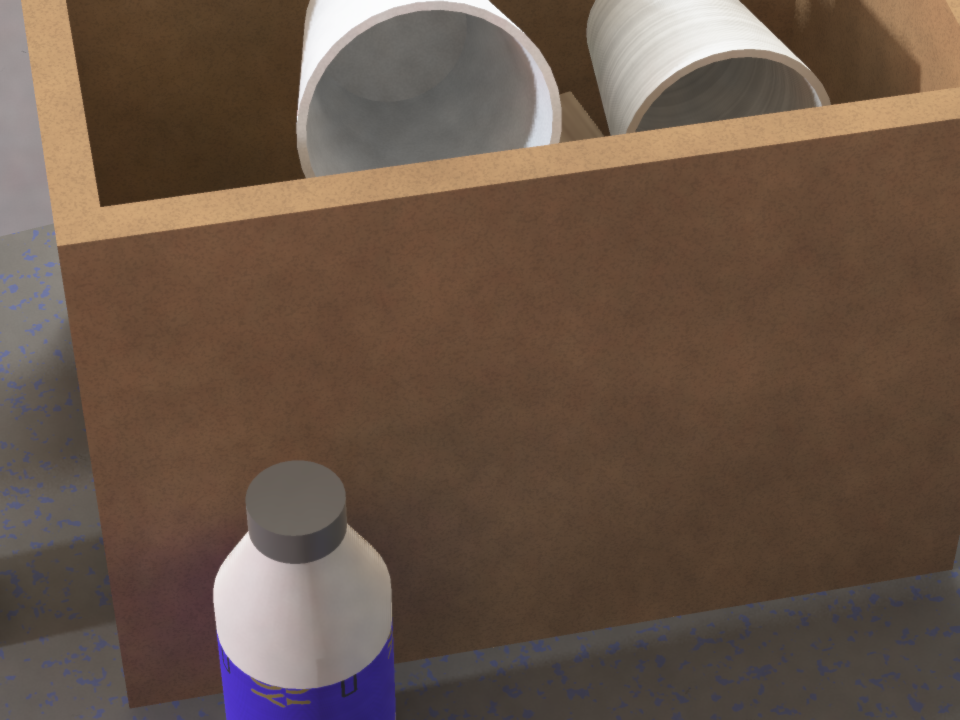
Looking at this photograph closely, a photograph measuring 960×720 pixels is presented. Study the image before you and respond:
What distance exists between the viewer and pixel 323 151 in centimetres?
83.7

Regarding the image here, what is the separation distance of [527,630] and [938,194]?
0.223 m

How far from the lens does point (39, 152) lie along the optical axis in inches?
57.83

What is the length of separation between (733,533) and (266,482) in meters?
0.195

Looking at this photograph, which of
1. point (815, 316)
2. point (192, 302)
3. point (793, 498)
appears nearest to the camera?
point (192, 302)

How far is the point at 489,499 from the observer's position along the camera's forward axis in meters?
0.858

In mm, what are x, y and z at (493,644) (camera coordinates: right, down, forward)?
(5, 101, 914)

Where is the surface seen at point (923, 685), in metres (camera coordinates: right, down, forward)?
(0.155, 0.114, 0.904)

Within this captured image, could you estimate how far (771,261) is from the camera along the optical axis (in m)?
0.805

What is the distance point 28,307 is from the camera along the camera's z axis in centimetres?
103.3

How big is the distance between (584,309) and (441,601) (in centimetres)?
14.0

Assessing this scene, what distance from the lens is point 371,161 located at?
86.4 centimetres

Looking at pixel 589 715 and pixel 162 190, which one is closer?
pixel 589 715

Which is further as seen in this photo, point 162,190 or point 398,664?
point 162,190

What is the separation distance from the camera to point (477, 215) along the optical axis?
0.765 m

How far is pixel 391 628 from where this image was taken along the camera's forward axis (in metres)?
0.814

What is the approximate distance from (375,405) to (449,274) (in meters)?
0.058
